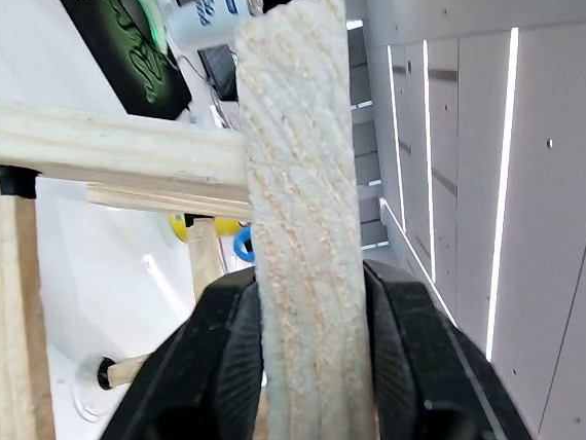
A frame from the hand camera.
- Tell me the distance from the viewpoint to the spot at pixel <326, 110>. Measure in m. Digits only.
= 0.077
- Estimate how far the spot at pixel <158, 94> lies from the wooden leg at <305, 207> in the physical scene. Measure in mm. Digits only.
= 556
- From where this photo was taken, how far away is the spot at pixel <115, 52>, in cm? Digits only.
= 45.7
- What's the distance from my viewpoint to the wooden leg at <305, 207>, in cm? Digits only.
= 7.5
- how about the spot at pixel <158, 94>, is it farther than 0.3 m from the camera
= yep
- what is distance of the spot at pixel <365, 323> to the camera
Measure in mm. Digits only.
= 70
